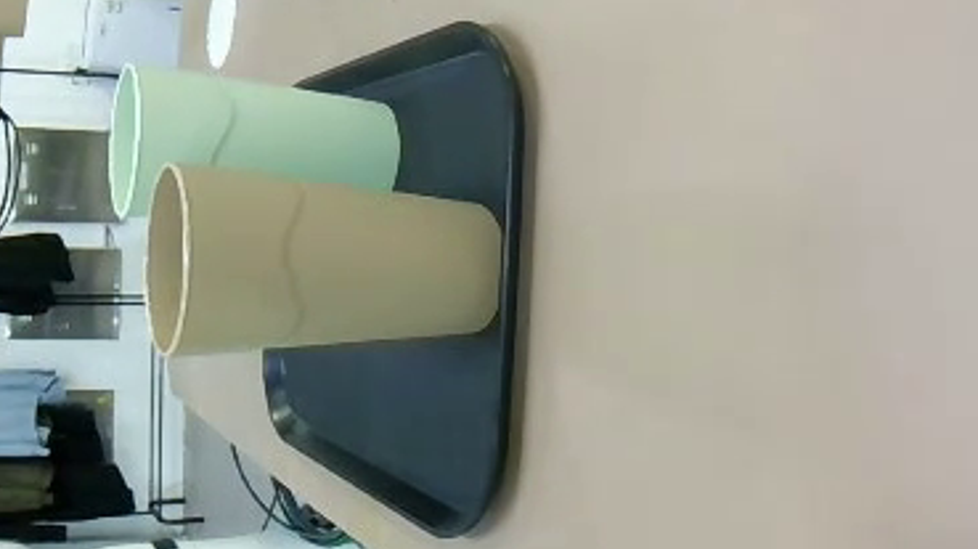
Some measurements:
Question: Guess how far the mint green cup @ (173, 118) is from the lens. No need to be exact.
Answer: 0.48 m

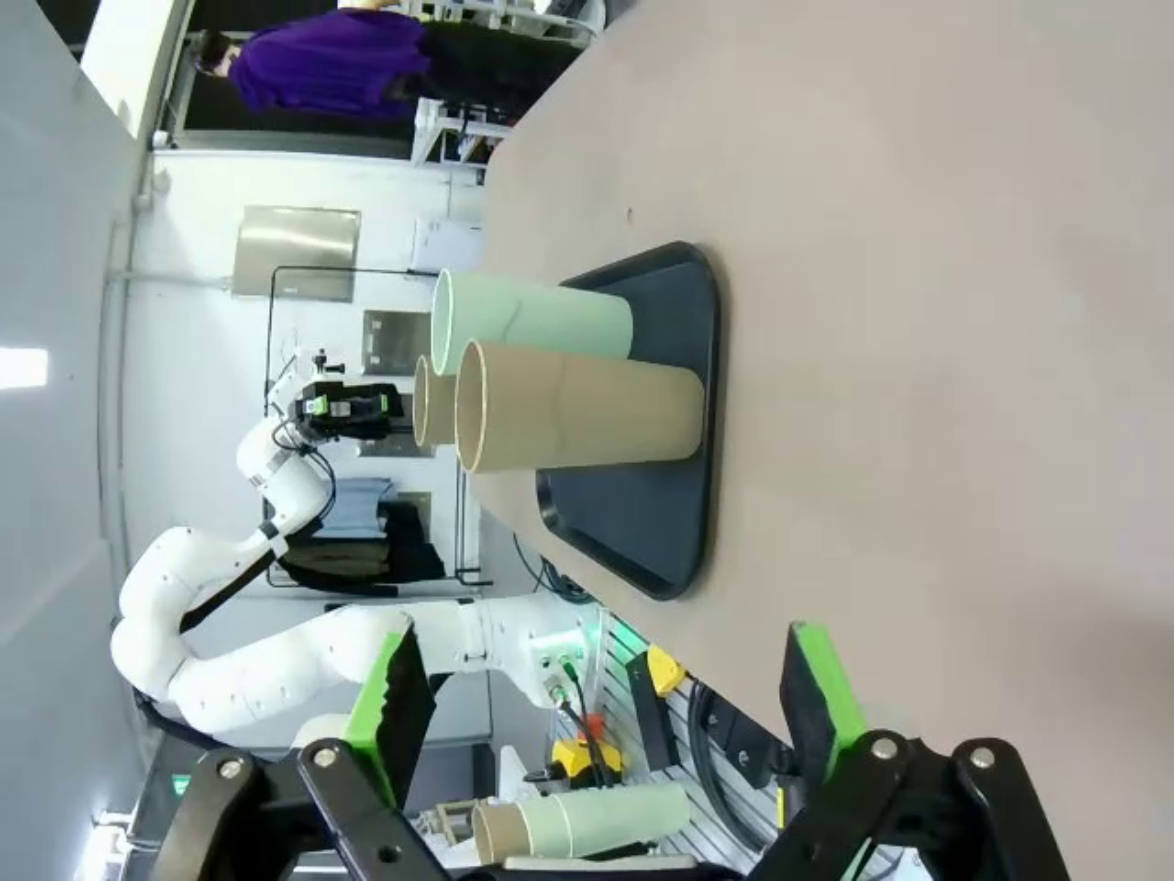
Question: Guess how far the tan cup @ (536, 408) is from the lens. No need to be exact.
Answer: 0.39 m

